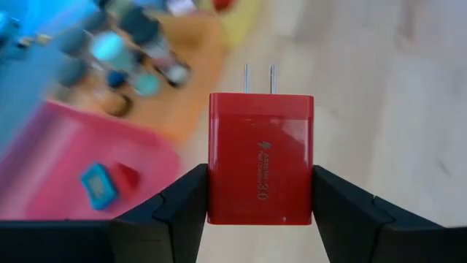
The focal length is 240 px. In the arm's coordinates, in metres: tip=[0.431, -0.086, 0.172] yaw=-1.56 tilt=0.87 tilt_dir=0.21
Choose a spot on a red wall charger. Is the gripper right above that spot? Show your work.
Red wall charger: pixel (260, 158)
Spot straight below the gripper: (257, 175)
Gap right in the image ≈ 0.003 m
Gap up in the image ≈ 0.002 m
Image right, in the arm's axes = (cos(yaw), sin(yaw)) = (cos(-1.56), sin(-1.56)) = (0.011, -1.000)
Image up, in the arm's axes = (-sin(yaw), cos(yaw)) = (1.000, 0.011)
Move = gap right · image right + gap up · image up = 0.003 · (0.011, -1.000) + 0.002 · (1.000, 0.011) = (0.002, -0.003) m
Target = tip + move = (0.431, -0.086) + (0.002, -0.003) = (0.433, -0.089) m
Length of the move = √(0.002² + (-0.003)²) = 0.004 m
Lined up (within 0.02 m)? 0.004 < 0.02, so yes
